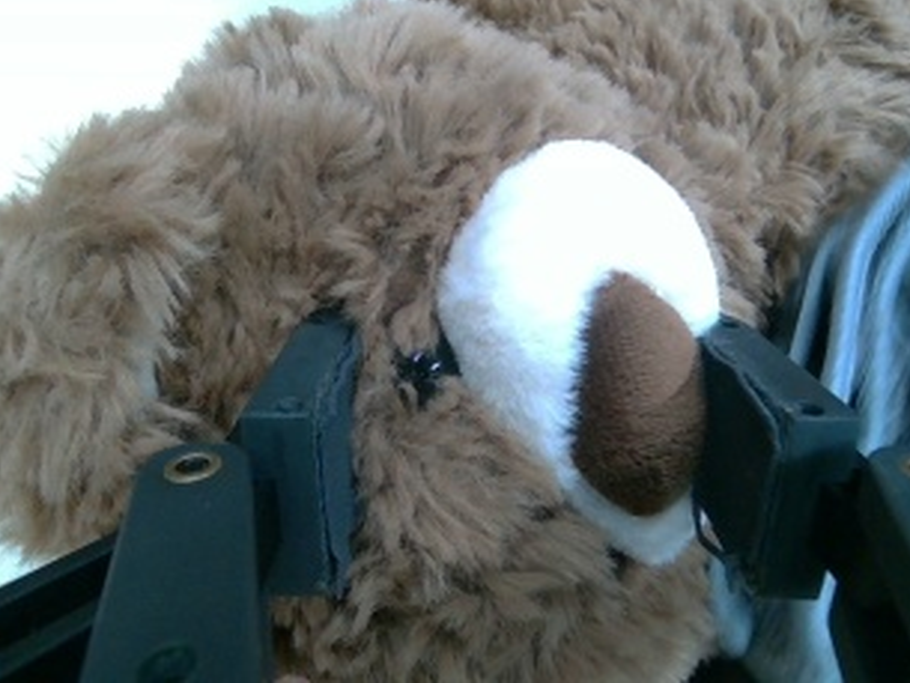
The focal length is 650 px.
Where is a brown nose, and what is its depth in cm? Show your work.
Position in the image: (639, 389)
Edge pixels: (631, 511), (650, 291)
Span in pixels = √((650 − 631)² + (511 − 291)²) = 221 px
Physical span ≈ 3.5 cm
Distance = focal length × physical span / span in pixels = 650 × 3.5 / 221 = 10.3 cm
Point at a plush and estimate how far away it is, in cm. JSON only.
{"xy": [529, 162], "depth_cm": 11.4}
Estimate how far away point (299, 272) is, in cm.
11.5
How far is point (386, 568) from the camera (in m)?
0.106
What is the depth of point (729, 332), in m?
0.109
